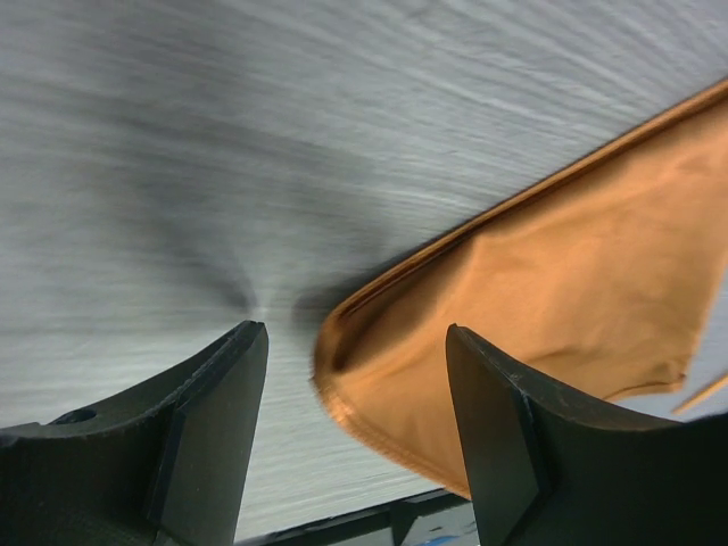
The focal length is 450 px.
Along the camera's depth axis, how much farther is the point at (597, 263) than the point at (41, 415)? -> about 9.0 centimeters
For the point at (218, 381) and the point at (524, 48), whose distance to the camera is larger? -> the point at (524, 48)
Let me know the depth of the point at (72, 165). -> about 10.3 centimeters
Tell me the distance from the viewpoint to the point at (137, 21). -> about 9.2 centimeters
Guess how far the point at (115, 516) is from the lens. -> about 6.2 centimeters
